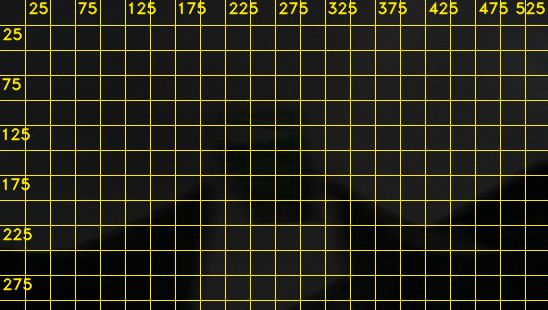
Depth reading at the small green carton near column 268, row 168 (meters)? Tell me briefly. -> Roughly 0.112m.
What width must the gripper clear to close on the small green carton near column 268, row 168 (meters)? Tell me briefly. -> 0.033m, roughly.
